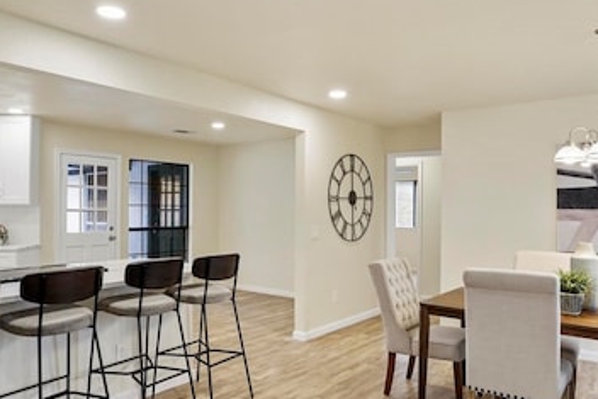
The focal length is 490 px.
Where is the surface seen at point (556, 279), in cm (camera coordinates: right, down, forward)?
(129, 40, 251)

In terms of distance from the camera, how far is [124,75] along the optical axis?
3.38 meters

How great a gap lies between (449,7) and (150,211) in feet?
18.3

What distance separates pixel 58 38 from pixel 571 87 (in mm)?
4111

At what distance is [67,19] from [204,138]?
14.5 ft

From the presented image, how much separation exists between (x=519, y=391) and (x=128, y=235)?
213 inches

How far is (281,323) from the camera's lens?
5777mm

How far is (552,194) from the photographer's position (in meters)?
4.83

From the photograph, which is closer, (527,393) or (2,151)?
(527,393)

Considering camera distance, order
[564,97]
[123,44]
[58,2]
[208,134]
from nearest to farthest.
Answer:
[58,2] < [123,44] < [564,97] < [208,134]

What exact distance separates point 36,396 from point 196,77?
2.51 meters

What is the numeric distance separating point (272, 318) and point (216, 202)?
273 centimetres

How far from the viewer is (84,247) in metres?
6.11

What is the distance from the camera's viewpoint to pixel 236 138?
23.6 feet

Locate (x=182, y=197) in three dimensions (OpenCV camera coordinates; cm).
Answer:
(-184, -2, 766)

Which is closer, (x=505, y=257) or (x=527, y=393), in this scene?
(x=527, y=393)

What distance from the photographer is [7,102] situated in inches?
183

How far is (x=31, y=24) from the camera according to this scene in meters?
2.86

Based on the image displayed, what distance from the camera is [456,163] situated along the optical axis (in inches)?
211

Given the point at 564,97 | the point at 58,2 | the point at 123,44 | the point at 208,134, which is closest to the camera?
the point at 58,2

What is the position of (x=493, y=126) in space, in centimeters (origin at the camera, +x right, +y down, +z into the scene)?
(200, -75, 516)

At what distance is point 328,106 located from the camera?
5.25 m

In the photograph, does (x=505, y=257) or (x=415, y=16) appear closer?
(x=415, y=16)
